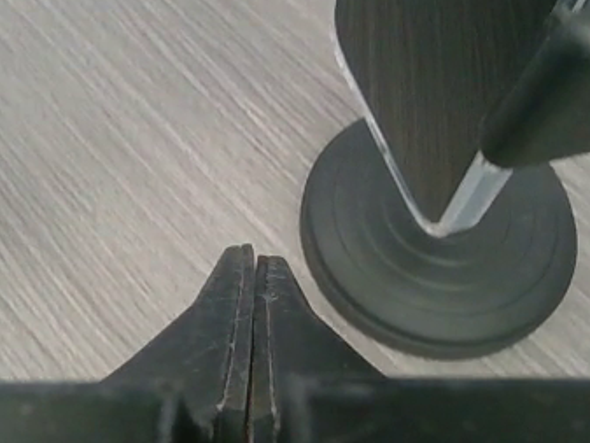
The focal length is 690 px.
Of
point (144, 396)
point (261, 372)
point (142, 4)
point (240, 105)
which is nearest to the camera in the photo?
point (144, 396)

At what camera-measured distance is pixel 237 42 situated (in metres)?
0.329

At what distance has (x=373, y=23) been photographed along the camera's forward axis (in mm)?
179

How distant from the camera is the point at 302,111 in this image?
1.028 feet

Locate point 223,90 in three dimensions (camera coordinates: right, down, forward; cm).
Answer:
(-3.4, -6.1, 31.6)

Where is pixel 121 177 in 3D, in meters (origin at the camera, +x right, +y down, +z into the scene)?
(-0.075, -0.019, 0.293)

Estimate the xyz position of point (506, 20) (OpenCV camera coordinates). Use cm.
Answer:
(3.7, -3.5, 12.0)

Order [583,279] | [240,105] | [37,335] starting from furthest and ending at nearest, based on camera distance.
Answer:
[240,105]
[583,279]
[37,335]

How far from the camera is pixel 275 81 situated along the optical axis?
320 millimetres

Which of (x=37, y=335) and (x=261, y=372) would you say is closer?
(x=261, y=372)

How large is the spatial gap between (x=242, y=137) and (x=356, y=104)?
5.6 cm

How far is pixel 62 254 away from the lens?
0.276m

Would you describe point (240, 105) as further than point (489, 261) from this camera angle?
Yes

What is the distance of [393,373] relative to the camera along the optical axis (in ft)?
0.866

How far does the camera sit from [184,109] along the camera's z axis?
12.22 inches

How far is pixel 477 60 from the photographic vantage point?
134 mm

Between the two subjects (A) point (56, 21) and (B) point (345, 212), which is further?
(A) point (56, 21)

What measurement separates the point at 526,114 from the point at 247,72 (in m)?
0.225

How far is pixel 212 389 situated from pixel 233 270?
2.36 inches

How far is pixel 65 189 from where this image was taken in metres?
0.289

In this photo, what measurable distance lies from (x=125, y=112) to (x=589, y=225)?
209mm

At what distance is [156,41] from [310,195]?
0.115 metres

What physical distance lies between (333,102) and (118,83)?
0.101 m
